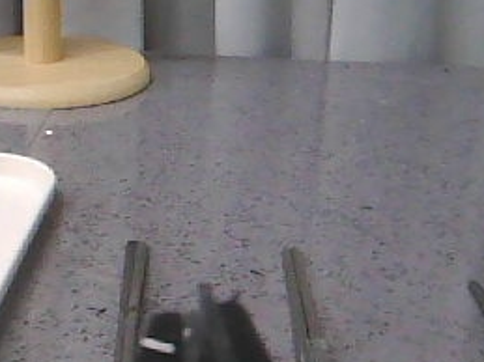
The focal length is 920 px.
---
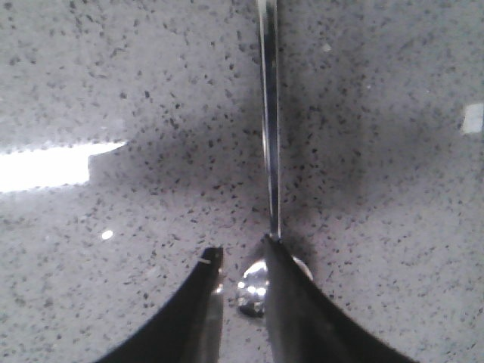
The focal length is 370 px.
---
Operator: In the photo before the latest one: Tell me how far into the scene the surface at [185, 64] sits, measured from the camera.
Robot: It's roughly 0.678 metres from the lens.
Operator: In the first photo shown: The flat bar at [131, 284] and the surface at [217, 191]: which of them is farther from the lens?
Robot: The surface at [217, 191] is more distant.
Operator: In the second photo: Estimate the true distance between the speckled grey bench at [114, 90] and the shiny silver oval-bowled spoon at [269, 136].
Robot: About 0.065 metres apart.
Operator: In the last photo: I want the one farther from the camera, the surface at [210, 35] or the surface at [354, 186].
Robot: Farther: the surface at [354, 186]
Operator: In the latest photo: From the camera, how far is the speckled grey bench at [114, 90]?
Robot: Somewhere near 0.145 metres.
